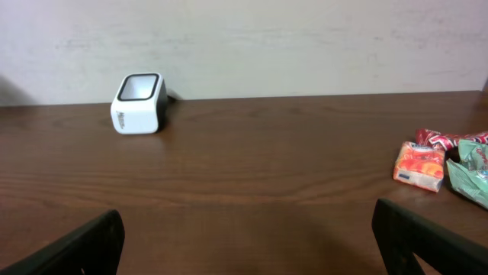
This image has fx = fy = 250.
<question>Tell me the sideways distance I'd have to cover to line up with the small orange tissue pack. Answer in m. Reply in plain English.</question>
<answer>Around 0.239 m to the right.</answer>
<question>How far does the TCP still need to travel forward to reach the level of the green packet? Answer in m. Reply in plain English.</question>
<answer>Still 0.179 m.</answer>
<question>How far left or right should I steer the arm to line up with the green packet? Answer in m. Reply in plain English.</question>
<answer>Maybe 0.270 m to the right.</answer>
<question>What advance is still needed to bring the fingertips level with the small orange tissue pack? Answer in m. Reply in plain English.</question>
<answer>Roughly 0.216 m ahead of the tips.</answer>
